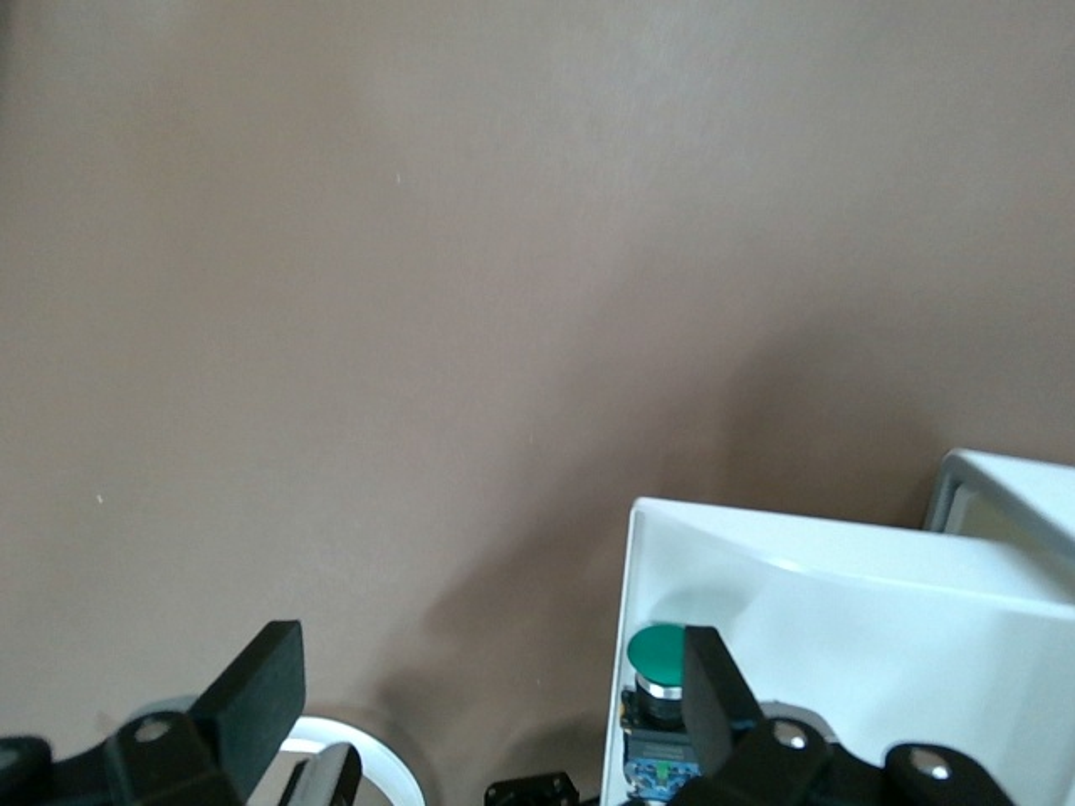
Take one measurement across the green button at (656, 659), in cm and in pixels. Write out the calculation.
Actual size ≈ 2.5 cm
Edge pixels: (656, 625), (656, 682)
Size in the image = 682 - 625 = 57 px
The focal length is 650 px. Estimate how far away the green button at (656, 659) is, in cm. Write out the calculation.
Distance from the camera = focal length · actual size / size in the image = 650 · 2.5 / 57 = 28.5 cm
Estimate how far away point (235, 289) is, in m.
0.398
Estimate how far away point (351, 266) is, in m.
0.380
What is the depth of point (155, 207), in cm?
39.2
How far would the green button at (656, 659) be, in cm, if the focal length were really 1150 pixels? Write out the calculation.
Distance from the camera = focal length · actual size / size in the image = 1150 · 2.5 / 57 = 50.4 cm
